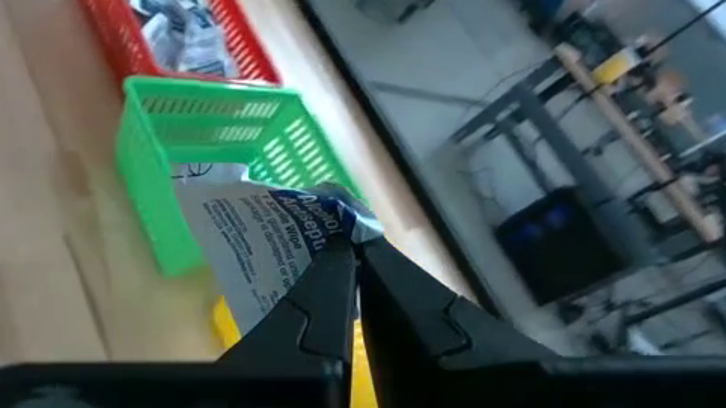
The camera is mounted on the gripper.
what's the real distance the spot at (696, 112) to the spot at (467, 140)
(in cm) about 153.8 centimetres
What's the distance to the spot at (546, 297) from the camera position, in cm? about 268.7 centimetres
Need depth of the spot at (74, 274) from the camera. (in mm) about 237 millimetres
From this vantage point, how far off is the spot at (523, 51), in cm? about 440.9 centimetres
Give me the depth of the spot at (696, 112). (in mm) about 3437 millimetres
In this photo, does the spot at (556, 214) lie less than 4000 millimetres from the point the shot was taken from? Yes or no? yes
